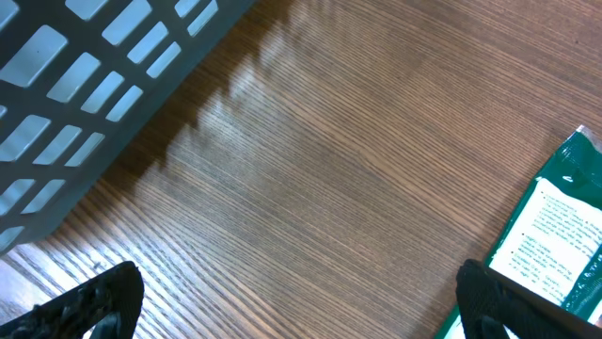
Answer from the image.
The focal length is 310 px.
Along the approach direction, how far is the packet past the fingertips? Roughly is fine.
89 millimeters.

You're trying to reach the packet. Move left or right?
Right.

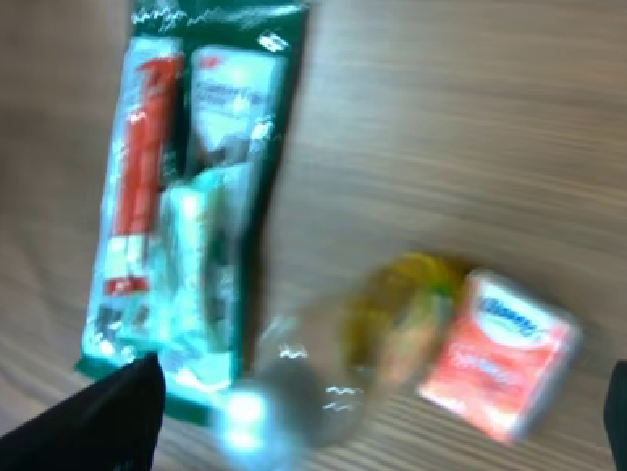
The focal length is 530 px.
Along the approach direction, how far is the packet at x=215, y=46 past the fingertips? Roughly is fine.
269 millimeters.

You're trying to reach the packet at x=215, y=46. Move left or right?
Left.

